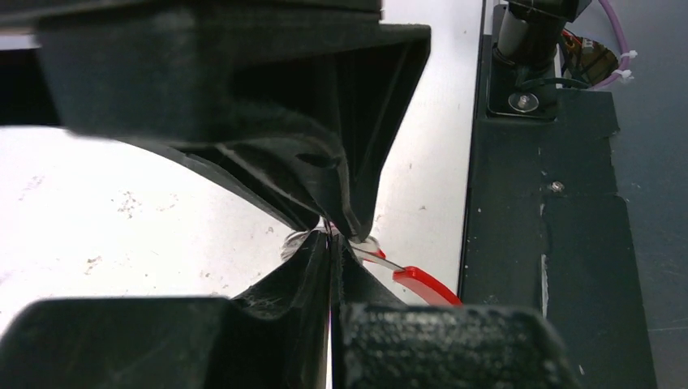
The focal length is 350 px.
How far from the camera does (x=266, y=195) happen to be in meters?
0.12

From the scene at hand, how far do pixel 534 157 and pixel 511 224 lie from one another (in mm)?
81

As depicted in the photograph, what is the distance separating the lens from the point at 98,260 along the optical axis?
352 millimetres

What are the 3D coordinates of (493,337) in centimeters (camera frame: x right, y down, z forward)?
(1.3, 1.2, 3.1)

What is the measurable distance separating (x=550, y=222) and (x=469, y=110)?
15.0 cm

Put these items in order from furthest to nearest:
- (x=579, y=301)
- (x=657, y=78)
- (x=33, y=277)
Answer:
(x=657, y=78) > (x=33, y=277) > (x=579, y=301)

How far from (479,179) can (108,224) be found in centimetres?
38.9

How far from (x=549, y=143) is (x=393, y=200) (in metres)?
0.17

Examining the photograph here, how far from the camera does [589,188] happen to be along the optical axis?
1.060ft

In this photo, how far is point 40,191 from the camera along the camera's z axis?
0.41 metres

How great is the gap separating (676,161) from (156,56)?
44.2cm

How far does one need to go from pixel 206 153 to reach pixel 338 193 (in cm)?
3.6

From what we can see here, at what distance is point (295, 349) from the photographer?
0.06 metres

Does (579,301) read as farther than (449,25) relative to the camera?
No

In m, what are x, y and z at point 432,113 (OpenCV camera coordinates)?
(0.102, -0.097, 0.395)

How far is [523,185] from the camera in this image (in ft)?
1.10

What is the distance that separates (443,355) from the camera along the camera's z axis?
3.0 centimetres

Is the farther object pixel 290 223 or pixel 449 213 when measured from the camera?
pixel 449 213

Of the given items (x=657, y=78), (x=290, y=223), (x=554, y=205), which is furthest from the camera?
(x=657, y=78)

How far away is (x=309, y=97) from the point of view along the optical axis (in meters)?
0.06

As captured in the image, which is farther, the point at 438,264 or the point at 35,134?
the point at 35,134

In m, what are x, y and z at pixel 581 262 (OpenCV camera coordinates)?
(0.200, 0.053, 0.291)

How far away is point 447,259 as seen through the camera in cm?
30.8
